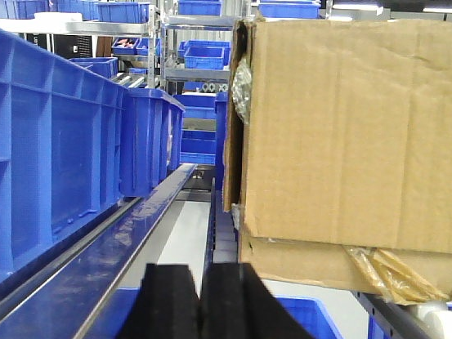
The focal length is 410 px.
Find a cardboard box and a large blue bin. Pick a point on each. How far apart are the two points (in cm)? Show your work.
Cardboard box: pixel (343, 158), depth ≈ 28.2 cm
Large blue bin: pixel (147, 122), depth ≈ 60.3 cm
Gap across the image ≈ 19.0 cm
Depth gap = 60.3 − 28.2 = 32.1 cm
Straight-line distance = √(gap across the image² + depth gap²) = √(19.0² + 32.1²) = 37.3 cm
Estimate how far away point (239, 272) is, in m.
0.11
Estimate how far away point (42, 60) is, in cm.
30.0
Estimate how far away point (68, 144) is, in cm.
37.9
